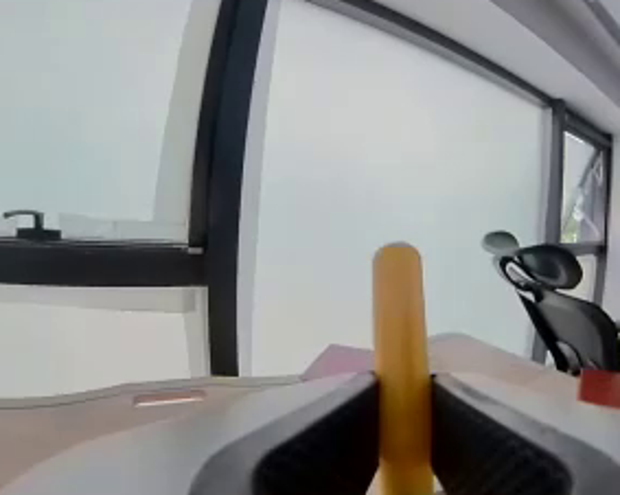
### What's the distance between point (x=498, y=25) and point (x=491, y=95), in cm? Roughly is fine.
About 45 cm.

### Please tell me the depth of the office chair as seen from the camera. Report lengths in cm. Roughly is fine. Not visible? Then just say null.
About 64 cm.

